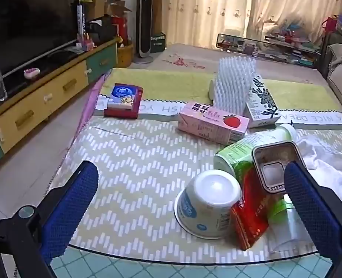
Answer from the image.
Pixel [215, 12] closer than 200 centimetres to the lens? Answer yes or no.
No.
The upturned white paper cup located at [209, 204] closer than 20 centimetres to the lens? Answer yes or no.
No.
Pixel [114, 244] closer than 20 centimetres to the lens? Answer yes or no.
No.
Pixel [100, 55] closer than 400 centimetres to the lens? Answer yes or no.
Yes.
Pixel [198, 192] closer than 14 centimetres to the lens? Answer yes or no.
No.
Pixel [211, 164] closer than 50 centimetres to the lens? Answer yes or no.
Yes.
